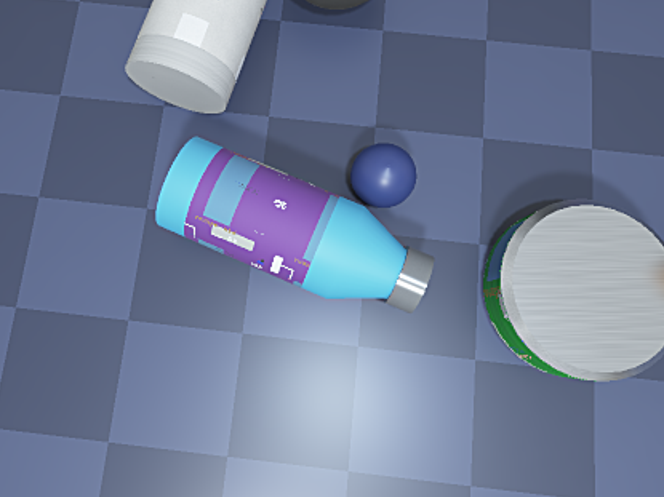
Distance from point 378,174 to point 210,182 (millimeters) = 82 mm
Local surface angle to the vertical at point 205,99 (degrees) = 0°
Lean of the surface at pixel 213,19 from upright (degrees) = 63°
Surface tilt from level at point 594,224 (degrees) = 0°
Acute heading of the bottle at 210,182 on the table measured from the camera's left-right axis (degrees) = 23°
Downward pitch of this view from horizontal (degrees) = 81°
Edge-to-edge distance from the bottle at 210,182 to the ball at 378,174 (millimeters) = 6 mm
